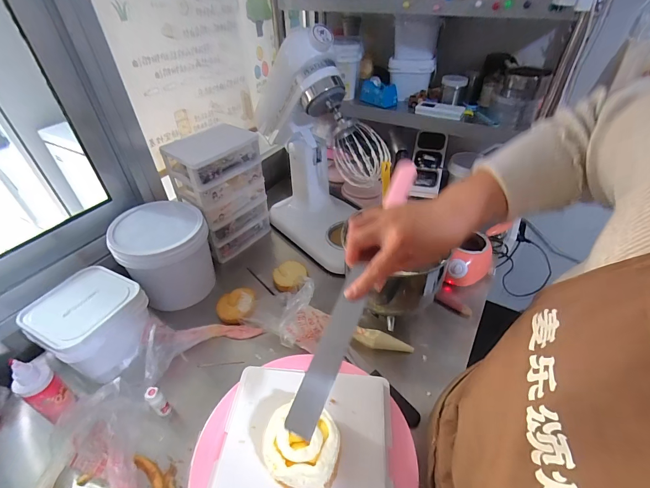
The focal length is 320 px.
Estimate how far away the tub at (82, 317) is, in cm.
65.8
